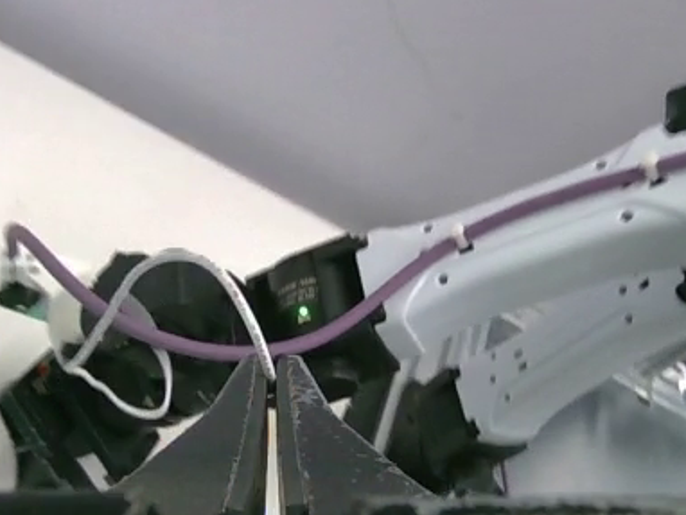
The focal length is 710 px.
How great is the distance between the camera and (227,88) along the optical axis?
0.814 metres

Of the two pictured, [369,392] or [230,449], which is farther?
[369,392]

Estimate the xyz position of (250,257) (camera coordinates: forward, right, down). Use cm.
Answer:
(75.2, -10.0, 0.0)

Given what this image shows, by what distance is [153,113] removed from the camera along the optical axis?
0.865 metres

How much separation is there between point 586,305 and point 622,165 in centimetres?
12.5

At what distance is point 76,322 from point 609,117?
0.563 m

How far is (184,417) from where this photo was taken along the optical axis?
1.356ft

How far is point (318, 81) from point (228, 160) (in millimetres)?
170

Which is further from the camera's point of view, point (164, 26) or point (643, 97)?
point (164, 26)

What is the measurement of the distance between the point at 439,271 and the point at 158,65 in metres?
0.565

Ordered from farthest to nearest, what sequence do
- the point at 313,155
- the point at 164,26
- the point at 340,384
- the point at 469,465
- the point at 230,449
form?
the point at 313,155 > the point at 164,26 > the point at 469,465 > the point at 340,384 > the point at 230,449

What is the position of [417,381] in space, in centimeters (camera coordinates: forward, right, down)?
(71.9, 7.4, 12.6)

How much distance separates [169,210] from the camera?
0.744 meters

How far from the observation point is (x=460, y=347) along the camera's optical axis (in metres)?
0.659

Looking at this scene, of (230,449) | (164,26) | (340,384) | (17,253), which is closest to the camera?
(230,449)

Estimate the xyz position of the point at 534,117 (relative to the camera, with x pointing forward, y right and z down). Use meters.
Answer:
(0.744, 0.193, -0.142)

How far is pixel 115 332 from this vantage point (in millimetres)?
354

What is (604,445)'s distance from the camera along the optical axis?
0.793 metres

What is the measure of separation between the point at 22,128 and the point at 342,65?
348mm

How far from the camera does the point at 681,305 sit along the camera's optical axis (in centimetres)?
41.4

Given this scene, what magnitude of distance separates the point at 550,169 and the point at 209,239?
37.1 cm

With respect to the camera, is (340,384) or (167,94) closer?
(340,384)

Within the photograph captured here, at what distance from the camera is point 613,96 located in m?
0.709
